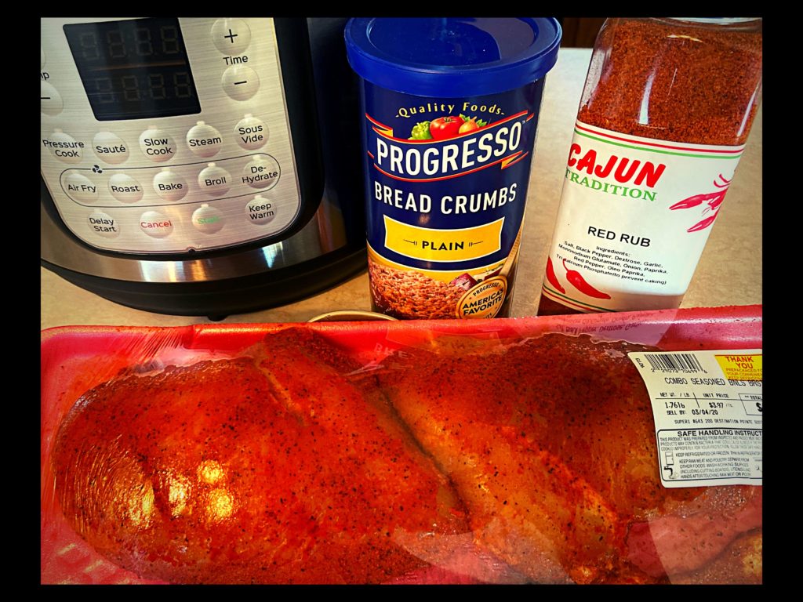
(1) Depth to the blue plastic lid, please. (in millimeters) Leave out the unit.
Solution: 344
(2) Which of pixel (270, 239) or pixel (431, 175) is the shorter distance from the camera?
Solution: pixel (431, 175)
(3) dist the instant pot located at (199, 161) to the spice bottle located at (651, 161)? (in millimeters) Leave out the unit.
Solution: 216
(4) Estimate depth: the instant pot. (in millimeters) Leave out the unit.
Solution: 376
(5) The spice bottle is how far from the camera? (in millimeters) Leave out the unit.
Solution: 364
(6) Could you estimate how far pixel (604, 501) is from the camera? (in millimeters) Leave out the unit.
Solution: 332
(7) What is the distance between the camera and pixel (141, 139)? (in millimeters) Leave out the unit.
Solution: 362
